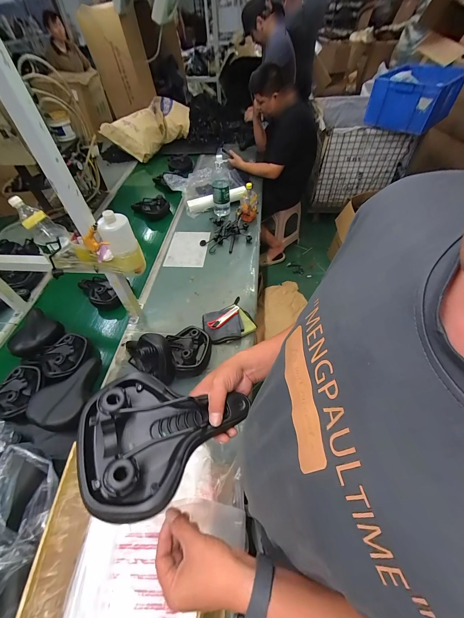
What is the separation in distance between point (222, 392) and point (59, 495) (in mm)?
454

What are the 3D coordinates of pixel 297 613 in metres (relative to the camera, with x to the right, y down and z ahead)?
(0.075, 0.349, 0.293)

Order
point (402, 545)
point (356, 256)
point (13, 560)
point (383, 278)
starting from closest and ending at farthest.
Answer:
1. point (402, 545)
2. point (383, 278)
3. point (356, 256)
4. point (13, 560)

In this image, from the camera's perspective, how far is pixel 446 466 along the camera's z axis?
0.476 feet

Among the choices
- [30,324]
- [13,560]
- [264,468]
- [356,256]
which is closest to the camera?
[356,256]

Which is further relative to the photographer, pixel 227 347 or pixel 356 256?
pixel 227 347

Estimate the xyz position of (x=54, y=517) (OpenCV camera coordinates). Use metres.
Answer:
(-0.366, 0.431, 0.527)

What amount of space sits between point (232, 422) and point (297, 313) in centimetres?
141.3

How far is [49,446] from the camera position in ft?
2.542

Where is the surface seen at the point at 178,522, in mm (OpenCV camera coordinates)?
(-77, 306, 366)

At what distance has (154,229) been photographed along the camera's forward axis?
1628mm

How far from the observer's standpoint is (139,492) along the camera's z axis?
0.338m

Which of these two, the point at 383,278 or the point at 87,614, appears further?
the point at 87,614

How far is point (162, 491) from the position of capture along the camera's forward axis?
323 mm

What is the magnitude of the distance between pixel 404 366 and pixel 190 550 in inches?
14.44

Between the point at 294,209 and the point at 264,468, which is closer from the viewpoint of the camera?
the point at 264,468

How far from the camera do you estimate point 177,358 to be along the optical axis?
911mm

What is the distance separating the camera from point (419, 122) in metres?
1.721

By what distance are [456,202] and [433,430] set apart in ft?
0.593

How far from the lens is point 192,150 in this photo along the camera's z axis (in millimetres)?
2361

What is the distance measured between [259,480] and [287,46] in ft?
8.336

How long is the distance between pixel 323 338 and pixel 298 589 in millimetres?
315

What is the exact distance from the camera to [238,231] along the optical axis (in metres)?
1.426
